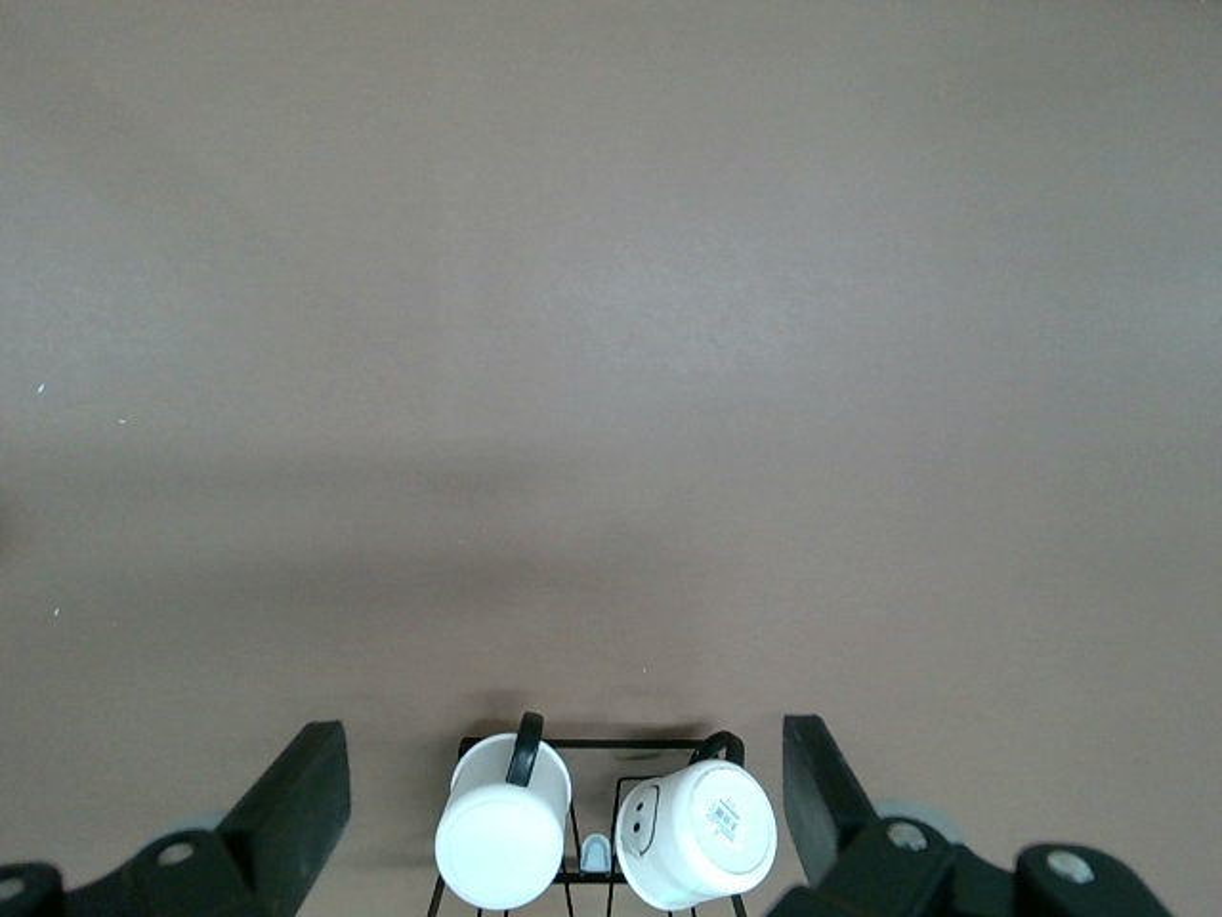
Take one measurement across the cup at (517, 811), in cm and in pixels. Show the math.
Physical span ≈ 7.6 cm
Endpoints: (448, 802), (563, 818)
Span in pixels = √((563 - 448)² + (818 - 802)²) = 116 px
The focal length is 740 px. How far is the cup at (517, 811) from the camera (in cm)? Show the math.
Distance = focal length × physical span / span in pixels = 740 × 7.6 / 116 = 48.5 cm
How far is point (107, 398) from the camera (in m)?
0.591
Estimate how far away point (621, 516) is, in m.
0.625
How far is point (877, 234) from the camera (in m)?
0.604
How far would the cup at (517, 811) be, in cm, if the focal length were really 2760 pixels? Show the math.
Distance = focal length × physical span / span in pixels = 2760 × 7.6 / 116 = 180.8 cm
